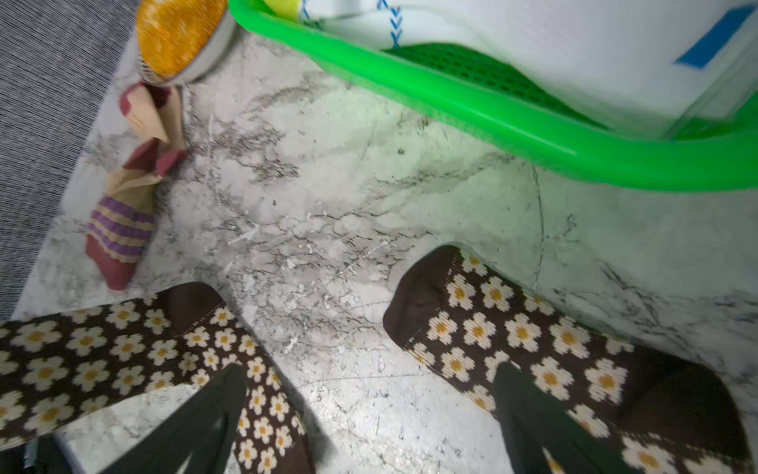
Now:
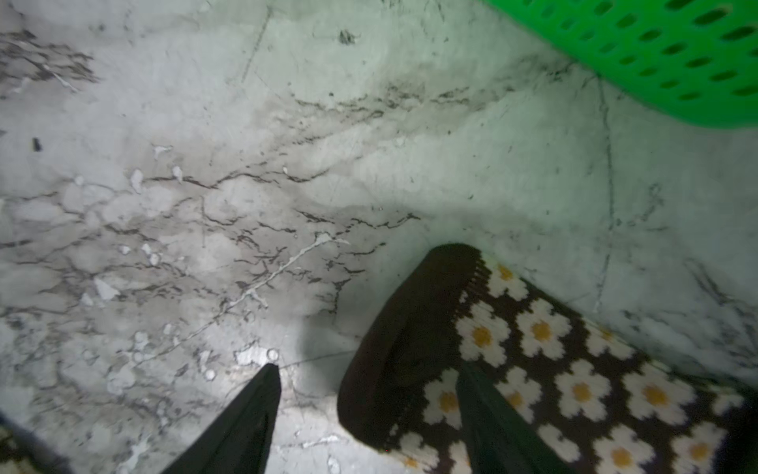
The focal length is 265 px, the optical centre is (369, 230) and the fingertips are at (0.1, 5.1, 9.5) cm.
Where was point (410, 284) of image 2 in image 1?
[419, 264]
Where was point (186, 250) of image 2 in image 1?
[324, 247]
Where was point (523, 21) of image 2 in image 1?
[485, 140]
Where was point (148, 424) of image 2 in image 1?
[299, 328]
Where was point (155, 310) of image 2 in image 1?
[308, 274]
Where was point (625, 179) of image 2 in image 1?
[550, 212]
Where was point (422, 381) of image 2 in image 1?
[427, 316]
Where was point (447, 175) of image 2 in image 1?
[446, 212]
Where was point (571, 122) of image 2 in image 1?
[516, 183]
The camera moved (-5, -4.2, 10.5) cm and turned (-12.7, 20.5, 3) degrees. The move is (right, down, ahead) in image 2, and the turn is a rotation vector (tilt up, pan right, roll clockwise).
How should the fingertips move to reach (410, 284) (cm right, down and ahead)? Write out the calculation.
Match in image 1: (419, 264)
Lens distortion: small
With the camera's turn undone = (419, 264) rotated by (12.7, -20.5, -3) degrees = (323, 204)
Shift in x = 323 - 410 = -87 px
Pixels from centre = 323 - 369 = -46 px
Depth = (focal length · move right - pixels from centre · move ahead) / shift = (265 · (-5) - (-46) · 10.5) / (-87) = (-1325 - (-483)) / (-87) = -842 / (-87) = 9.7 cm
Right of the camera = (x - centre x) · depth / focal length = (410 - 369) · 9.7 / 265 = 1.5 cm
Down from the camera = (y - centre y) · depth / focal length = (284 - 230) · 9.7 / 265 = 2.0 cm
From the fingertips = (right, down, depth) - fingertips = (1.5, 2.0, 9.7) - (0.1, 5.1, 9.5) = (1.4, -3.1, 0.2) cm
If I closed now, would that point be between the fingertips? no
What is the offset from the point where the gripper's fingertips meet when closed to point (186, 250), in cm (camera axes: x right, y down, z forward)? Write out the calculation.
Match in image 1: (324, 247)
Lens distortion: small
With the camera's turn undone = (324, 247) rotated by (12.7, -20.5, -3) degrees = (213, 191)
Shift in y = 191 - 250 = -59 px
Pixels from centre = 191 - 230 = -39 px
Depth = (focal length · move down - pixels from centre · move ahead) / shift = (265 · (-4.2) - (-39) · 10.5) / (-59) = (-1113 - (-409.5)) / (-59) = -703.5 / (-59) = 11.9 cm
Right of the camera = (x - centre x) · depth / focal length = (186 - 369) · 11.9 / 265 = -8.2 cm
Down from the camera = (y - centre y) · depth / focal length = (250 - 230) · 11.9 / 265 = 0.9 cm
From the fingertips = (right, down, depth) - fingertips = (-8.2, 0.9, 11.9) - (0.1, 5.1, 9.5) = (-8.3, -4.2, 2.4) cm
If I closed now, would that point be between the fingertips? no
